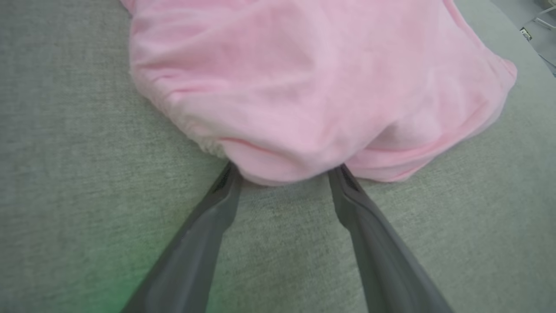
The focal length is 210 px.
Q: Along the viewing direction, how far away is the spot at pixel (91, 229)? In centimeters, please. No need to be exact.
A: 7 centimeters
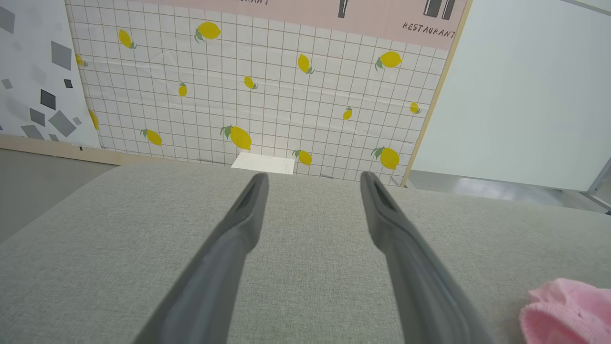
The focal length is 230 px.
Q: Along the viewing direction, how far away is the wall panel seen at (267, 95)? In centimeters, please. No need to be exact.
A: 81 centimeters
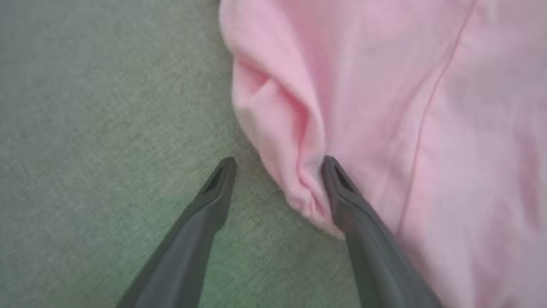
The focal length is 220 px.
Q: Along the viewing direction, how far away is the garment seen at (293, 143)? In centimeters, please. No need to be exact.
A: 10 centimeters
